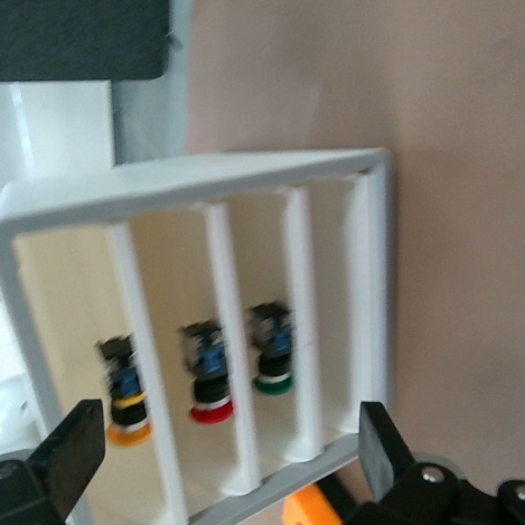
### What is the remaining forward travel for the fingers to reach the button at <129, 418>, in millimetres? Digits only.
162

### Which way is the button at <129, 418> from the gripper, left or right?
left

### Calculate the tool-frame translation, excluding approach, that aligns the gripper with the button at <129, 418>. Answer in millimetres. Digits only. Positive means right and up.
(-90, -73)

